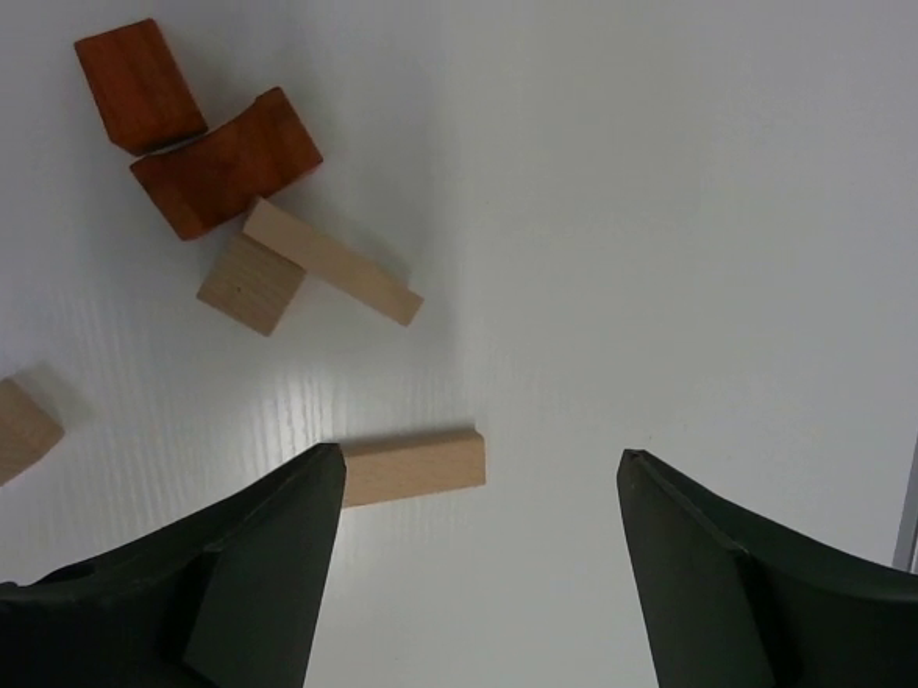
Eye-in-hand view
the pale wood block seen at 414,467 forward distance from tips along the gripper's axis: 3.0 inches.
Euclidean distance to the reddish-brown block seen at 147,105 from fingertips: 6.5 inches.
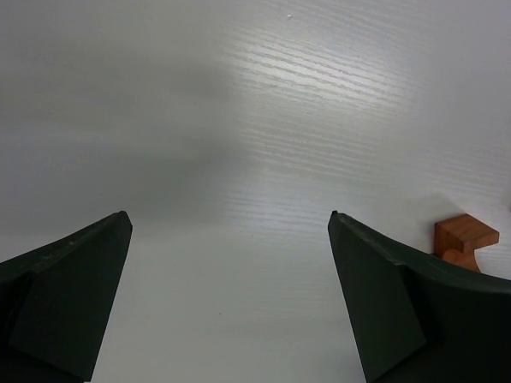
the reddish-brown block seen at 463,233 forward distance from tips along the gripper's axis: 1.7 inches.
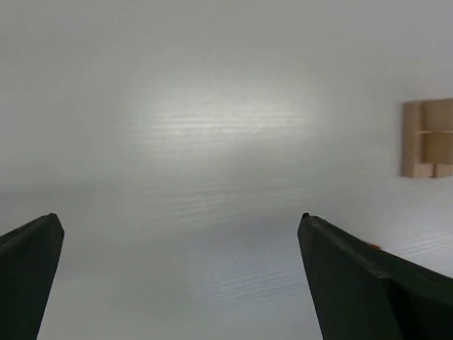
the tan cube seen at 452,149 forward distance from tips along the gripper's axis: 6.7 inches.
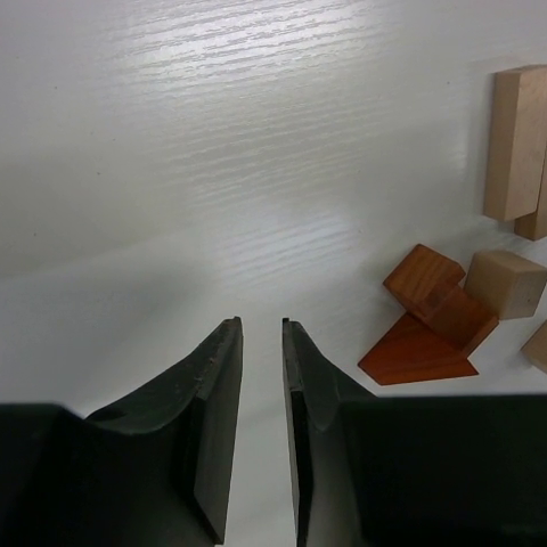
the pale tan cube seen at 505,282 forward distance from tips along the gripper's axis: 2.7 inches.
